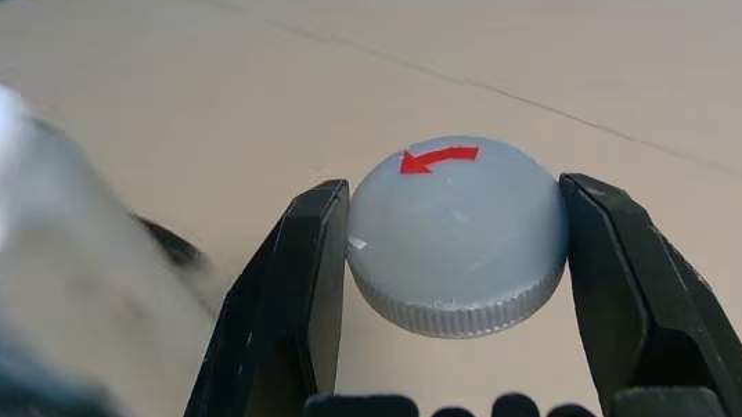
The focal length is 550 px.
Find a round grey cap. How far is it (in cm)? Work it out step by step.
Pixel: (457, 247)
Endpoints: (349, 236), (568, 236)
Span in the image = 568 - 349 = 219 px
True span ~ 4.7 cm
Distance from the camera = focal length * true span / span in the image = 550 * 4.7 / 219 = 11.8 cm
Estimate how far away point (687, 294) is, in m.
0.084
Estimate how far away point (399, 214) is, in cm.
11.9
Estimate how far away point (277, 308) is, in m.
0.083
